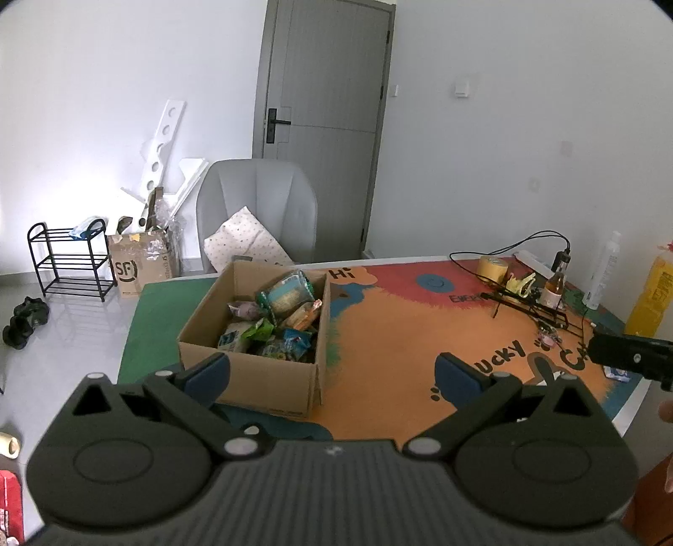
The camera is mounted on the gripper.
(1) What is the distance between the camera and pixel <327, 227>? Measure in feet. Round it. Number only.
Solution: 8
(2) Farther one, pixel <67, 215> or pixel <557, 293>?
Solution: pixel <67, 215>
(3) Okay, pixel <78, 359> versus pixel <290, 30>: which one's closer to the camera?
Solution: pixel <78, 359>
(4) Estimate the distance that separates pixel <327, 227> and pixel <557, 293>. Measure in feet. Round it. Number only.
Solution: 6
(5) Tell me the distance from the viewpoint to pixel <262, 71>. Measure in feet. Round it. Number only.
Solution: 5
